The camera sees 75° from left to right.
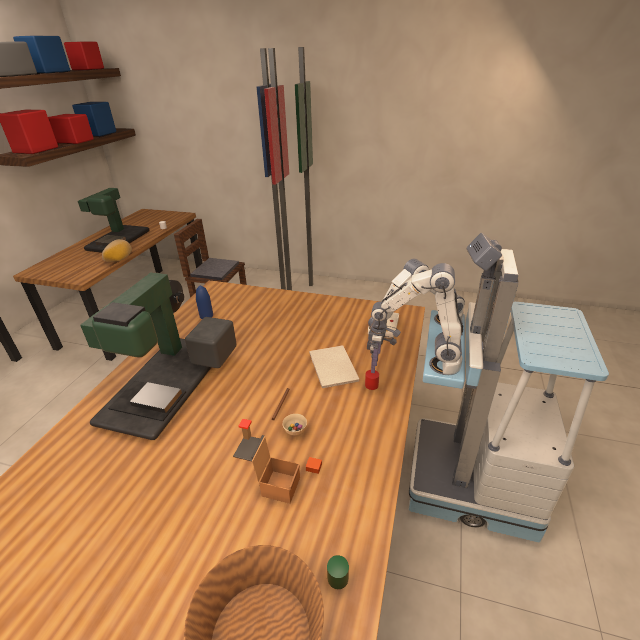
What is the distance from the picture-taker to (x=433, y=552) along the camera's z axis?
7.064 feet

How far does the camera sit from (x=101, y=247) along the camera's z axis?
3.583 m

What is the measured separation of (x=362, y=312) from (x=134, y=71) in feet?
11.454

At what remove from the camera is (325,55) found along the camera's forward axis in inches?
140.32

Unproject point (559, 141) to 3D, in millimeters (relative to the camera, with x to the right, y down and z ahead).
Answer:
(1981, -1477, 3429)

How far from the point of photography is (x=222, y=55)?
3793 millimetres

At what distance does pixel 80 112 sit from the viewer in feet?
12.916

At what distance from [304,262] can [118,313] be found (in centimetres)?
317.5

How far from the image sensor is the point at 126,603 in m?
1.316

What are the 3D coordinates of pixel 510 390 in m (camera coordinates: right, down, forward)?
(1.037, 0.384, 2.256)

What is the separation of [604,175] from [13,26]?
5191 mm

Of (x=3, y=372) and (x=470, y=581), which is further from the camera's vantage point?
(x=3, y=372)

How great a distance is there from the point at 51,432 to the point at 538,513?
2363 millimetres

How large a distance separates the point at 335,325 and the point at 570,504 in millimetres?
1686

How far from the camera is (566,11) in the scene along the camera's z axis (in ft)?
9.819

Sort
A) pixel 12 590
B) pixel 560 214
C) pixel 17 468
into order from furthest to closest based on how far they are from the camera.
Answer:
pixel 560 214
pixel 17 468
pixel 12 590

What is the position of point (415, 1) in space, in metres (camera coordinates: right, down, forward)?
(0.737, -2.459, 3.200)

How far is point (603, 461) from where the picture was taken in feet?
8.490

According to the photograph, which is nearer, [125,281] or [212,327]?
[212,327]

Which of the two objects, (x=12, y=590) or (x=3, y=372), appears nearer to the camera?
(x=12, y=590)

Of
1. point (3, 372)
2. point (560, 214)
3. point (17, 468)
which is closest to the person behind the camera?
point (17, 468)

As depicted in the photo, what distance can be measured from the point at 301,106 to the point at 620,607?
3843 mm

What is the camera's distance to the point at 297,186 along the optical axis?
14.003 feet
